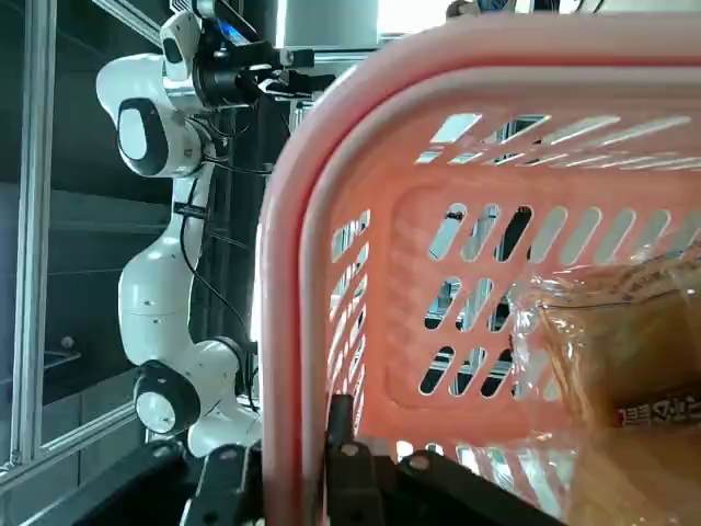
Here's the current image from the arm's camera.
Depth to the bread packs @ (613, 372), please.
(A) 0.24 meters
(B) 0.15 meters
=> A
Camera distance of point (544, 237)?
(A) 0.38 meters
(B) 0.27 meters
(C) 0.19 meters
(D) 0.13 meters
=> B
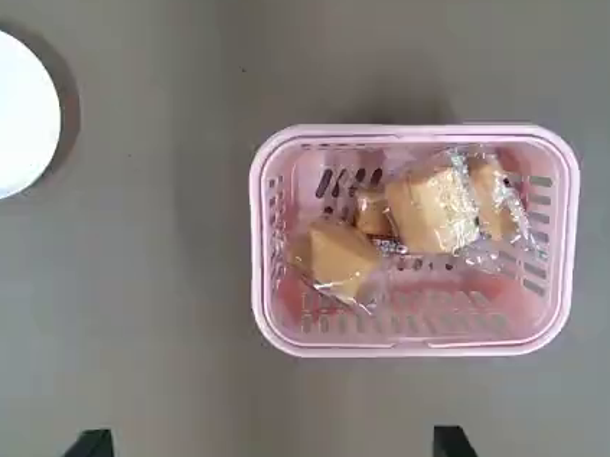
Depth to the bread packs @ (416, 221), please.
(A) 0.08 meters
(B) 0.27 meters
(C) 0.14 meters
(D) 0.52 meters
=> D
Camera distance of point (540, 159)?
(A) 0.23 meters
(B) 0.48 meters
(C) 0.98 meters
(D) 2.01 meters
=> B
